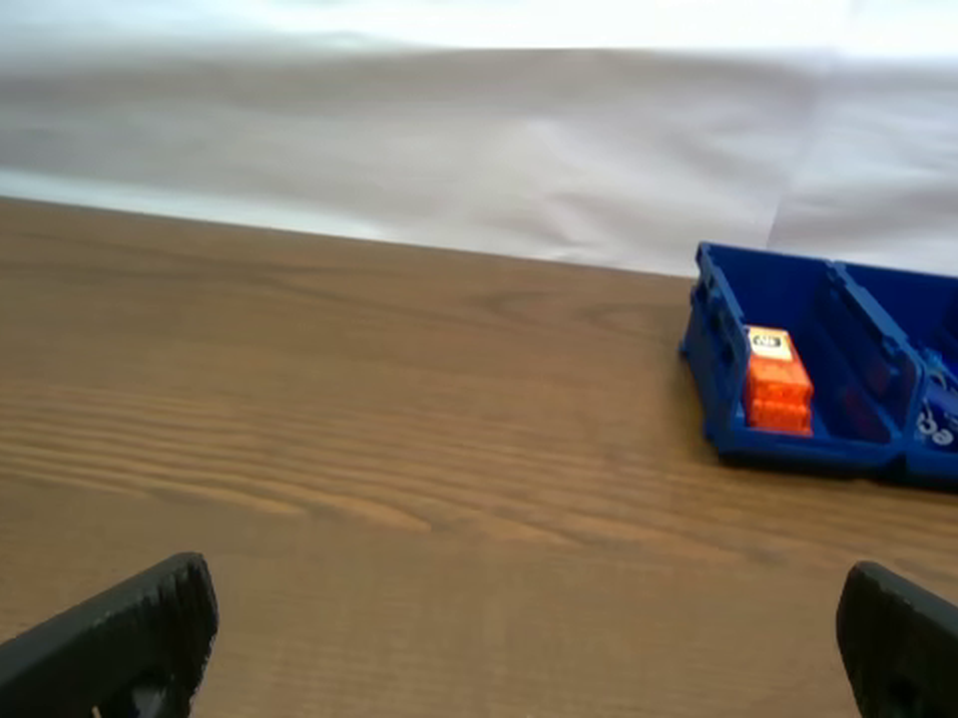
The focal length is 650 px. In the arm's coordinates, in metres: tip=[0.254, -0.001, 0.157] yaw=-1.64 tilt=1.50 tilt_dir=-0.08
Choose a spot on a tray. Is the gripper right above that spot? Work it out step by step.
Tray: at (887, 449)
Spot straight below the gripper: below the image
Gap right in the image ≈ 0.212 m
Gap up in the image ≈ 0.232 m
Image right, in the arm's axes = (cos(yaw), sin(yaw)) = (cos(-1.64), sin(-1.64)) = (-0.069, -0.998)
Image up, in the arm's axes = (-sin(yaw), cos(yaw)) = (0.998, -0.069)
Move = gap right × image right + gap up × image up = 0.212 × (-0.069, -0.998) + 0.232 × (0.998, -0.069) = (0.217, -0.228) m
New position = tip + move = (0.254, -0.001) + (0.217, -0.228) = (0.471, -0.229) m
Distance to move = √(0.217² + (-0.228)²) = 0.315 m
Lined up (within 0.02 m)? 0.315 ≥ 0.02, so no
